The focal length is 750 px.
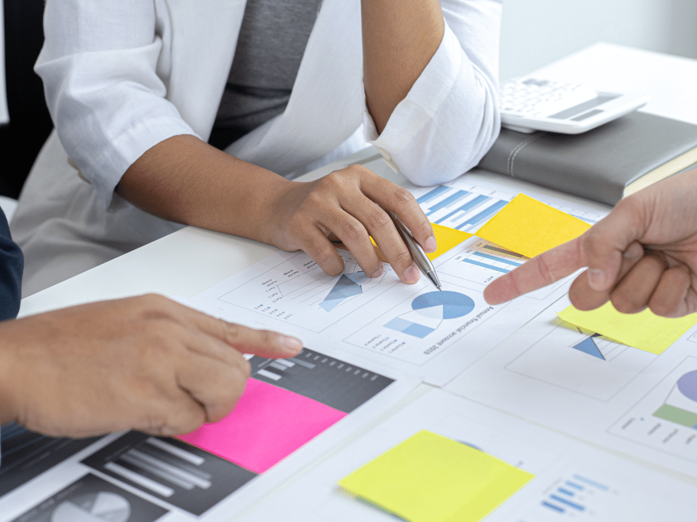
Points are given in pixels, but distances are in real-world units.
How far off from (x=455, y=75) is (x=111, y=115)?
0.44 metres

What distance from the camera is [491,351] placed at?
644mm

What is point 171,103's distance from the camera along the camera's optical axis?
3.50 ft

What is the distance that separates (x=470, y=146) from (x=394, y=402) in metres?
0.50

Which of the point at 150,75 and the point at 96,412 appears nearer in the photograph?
the point at 96,412

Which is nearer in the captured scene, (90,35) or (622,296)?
(622,296)

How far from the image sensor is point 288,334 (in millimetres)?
671

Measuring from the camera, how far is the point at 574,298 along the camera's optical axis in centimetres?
63

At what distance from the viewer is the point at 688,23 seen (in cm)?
271

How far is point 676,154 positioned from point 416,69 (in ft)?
1.18

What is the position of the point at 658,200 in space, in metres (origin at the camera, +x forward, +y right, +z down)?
(0.62, 0.26, -0.05)

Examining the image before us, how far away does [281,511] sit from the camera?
0.49 m

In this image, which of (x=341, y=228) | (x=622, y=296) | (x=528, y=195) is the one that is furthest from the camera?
(x=528, y=195)

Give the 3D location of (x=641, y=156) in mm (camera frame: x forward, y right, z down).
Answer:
(958, 377, -135)

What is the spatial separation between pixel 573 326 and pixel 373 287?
0.67ft

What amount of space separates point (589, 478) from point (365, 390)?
0.19 metres

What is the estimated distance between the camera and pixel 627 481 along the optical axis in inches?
19.3

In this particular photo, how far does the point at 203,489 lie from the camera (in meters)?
0.51

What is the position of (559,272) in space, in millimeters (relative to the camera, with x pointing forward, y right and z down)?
(649, 184, 10)

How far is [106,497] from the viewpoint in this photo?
19.8 inches

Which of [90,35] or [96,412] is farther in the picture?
[90,35]

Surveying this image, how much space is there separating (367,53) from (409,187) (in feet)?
0.61

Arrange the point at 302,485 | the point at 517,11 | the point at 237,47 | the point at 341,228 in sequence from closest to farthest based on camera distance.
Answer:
the point at 302,485, the point at 341,228, the point at 237,47, the point at 517,11
